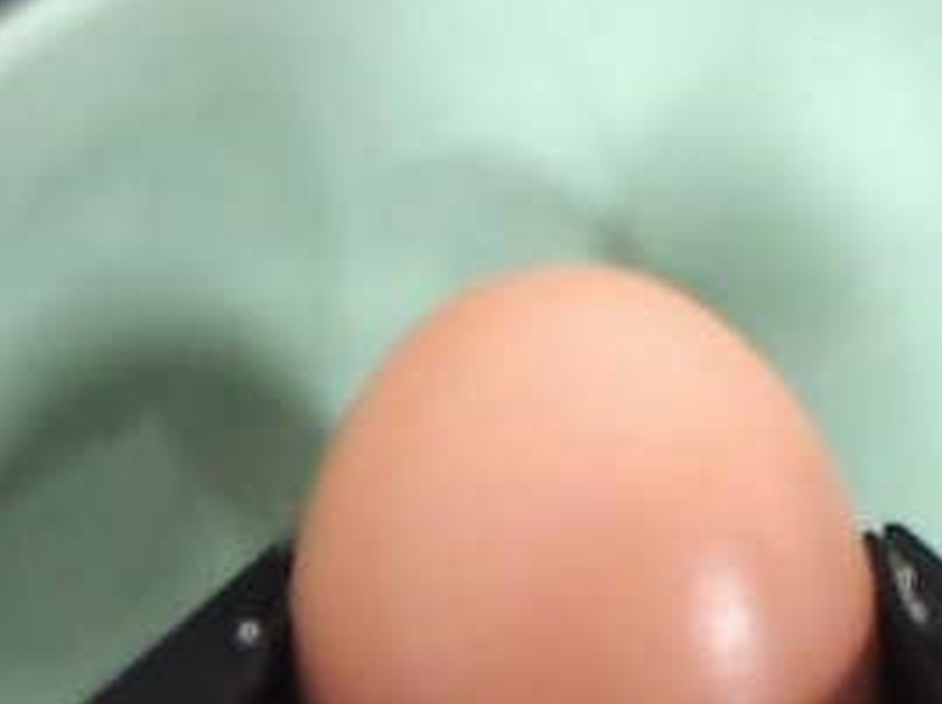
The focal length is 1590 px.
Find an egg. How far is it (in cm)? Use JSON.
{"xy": [579, 604], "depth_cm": 9.5}
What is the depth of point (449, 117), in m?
0.14
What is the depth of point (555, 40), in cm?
13.7
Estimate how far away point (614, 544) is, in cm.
9.7
